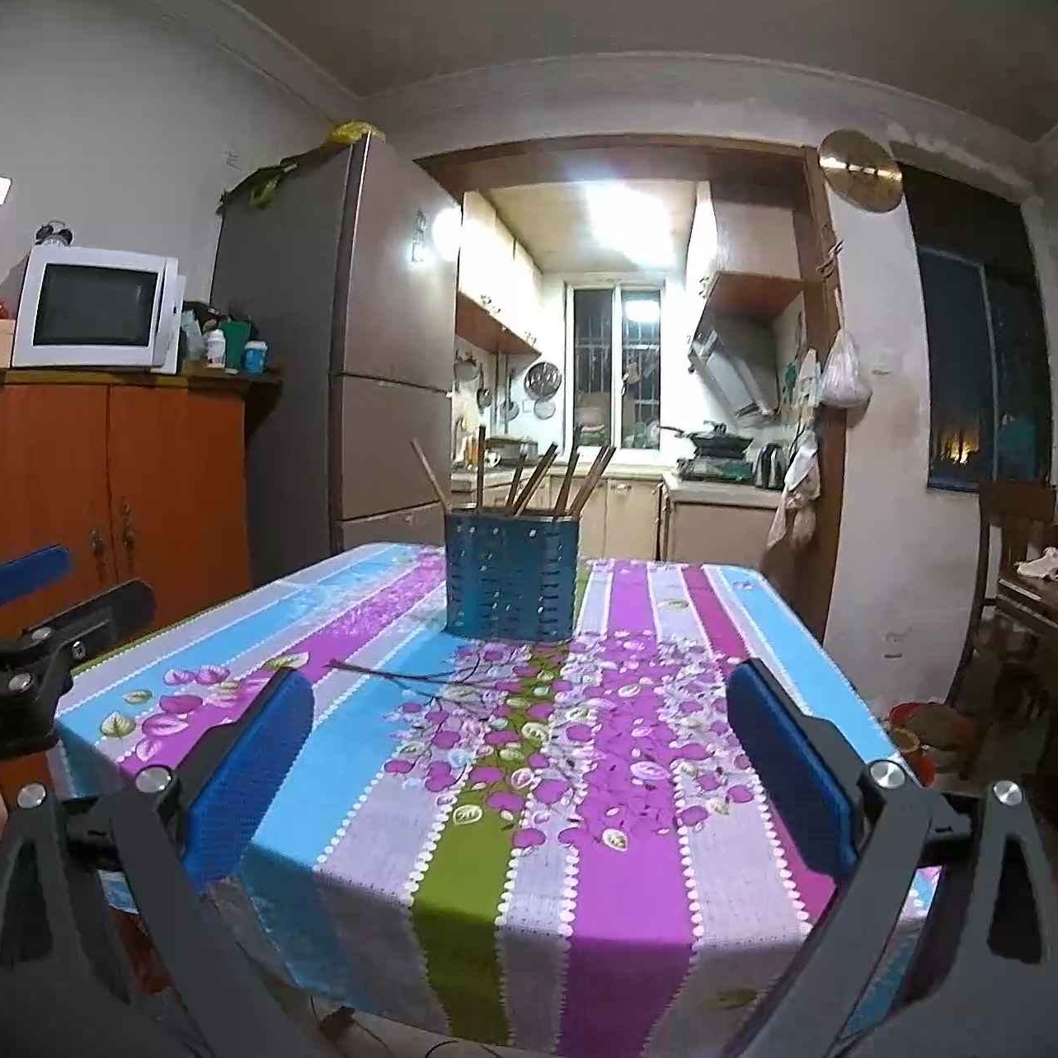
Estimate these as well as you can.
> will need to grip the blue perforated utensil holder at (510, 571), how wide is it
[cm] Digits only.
13.9
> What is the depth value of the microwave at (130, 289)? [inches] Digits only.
27.2
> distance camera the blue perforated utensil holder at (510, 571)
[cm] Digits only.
53.4
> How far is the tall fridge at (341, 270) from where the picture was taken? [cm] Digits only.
106.5
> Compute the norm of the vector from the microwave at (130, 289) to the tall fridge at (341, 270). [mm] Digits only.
526
